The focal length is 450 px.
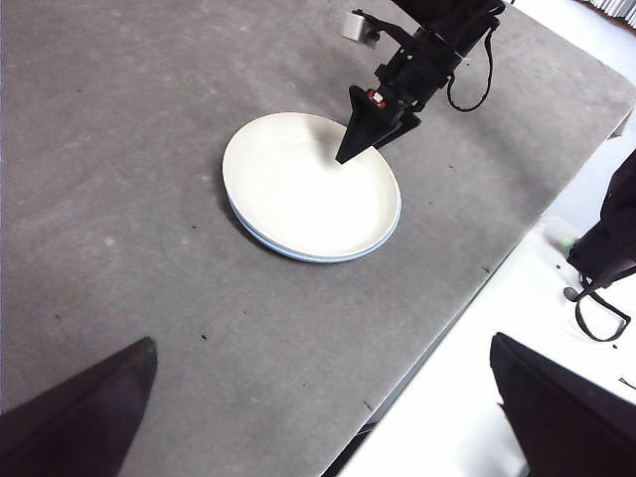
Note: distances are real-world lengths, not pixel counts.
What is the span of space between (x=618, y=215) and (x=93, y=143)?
0.566 metres

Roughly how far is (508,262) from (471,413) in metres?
0.193

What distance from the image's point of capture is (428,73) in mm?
447

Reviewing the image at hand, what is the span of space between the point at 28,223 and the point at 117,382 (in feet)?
1.345

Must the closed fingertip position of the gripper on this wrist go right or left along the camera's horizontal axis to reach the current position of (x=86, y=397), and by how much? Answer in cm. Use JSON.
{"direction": "left", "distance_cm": 4.9}

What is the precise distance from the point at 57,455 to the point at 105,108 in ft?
1.765

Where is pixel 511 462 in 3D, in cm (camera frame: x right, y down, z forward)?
(16.4, 19.8, 40.0)

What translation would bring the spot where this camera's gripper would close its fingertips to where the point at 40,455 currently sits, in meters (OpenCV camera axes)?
(-0.051, 0.009, -0.043)

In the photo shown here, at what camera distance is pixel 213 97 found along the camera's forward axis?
589 mm

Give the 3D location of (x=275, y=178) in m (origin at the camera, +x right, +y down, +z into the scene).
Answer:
(-0.057, -0.070, 0.516)

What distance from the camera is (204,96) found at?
1.924ft

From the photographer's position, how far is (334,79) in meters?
0.665

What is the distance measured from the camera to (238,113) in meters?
0.584

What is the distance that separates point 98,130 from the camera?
51.7 centimetres

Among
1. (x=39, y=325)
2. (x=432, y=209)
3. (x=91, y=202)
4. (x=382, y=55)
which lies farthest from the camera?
(x=382, y=55)

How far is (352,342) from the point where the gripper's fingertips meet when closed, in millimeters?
321

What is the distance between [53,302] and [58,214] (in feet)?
0.320

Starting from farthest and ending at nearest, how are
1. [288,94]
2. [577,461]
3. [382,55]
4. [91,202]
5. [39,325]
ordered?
[382,55]
[288,94]
[91,202]
[39,325]
[577,461]

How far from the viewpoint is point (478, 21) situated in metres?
0.423

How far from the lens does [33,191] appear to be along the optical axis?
17.90 inches

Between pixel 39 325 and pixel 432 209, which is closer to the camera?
pixel 39 325

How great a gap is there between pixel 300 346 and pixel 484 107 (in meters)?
0.494

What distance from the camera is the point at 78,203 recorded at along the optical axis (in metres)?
0.457

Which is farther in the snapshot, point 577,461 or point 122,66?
point 122,66

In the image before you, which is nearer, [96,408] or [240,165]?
[96,408]

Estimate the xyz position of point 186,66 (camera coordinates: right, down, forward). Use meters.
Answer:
(-0.188, -0.234, 0.612)

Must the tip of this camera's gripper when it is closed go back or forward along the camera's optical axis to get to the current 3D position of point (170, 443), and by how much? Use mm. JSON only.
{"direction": "forward", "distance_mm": 231}
